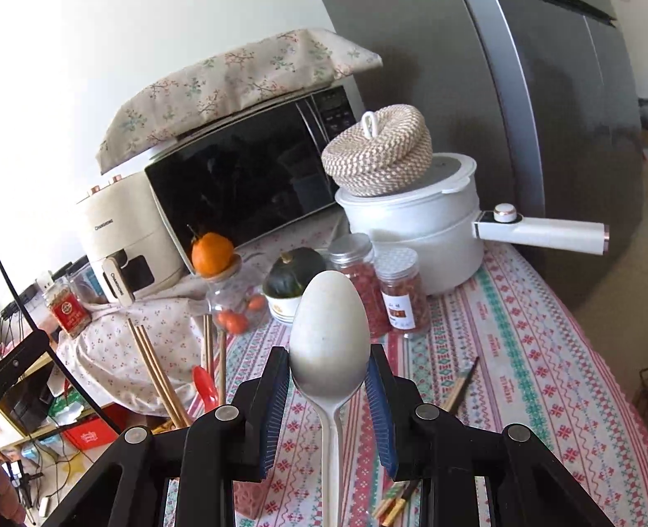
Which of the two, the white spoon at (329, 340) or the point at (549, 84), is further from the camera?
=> the point at (549, 84)
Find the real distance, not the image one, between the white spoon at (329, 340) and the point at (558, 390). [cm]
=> 31.6 cm
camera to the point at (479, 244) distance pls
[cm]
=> 45.1 cm
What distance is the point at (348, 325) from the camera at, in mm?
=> 102 mm
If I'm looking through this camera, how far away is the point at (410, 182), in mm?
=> 414 mm
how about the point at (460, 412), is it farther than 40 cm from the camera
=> no
